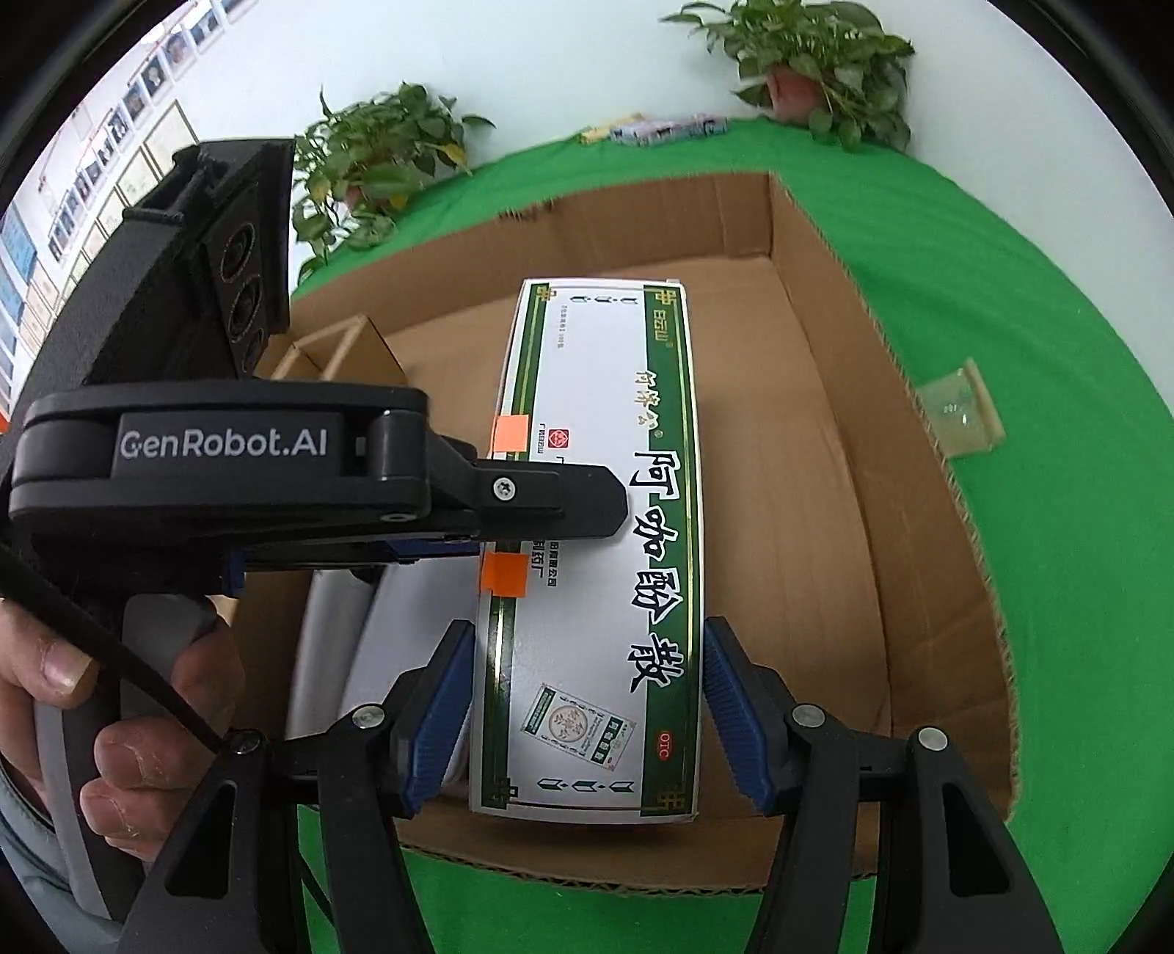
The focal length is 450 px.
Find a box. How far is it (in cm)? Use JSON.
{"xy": [588, 667], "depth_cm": 11.4}
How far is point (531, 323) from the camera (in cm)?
15.1
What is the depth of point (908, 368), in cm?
21.0
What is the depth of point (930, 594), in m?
0.109
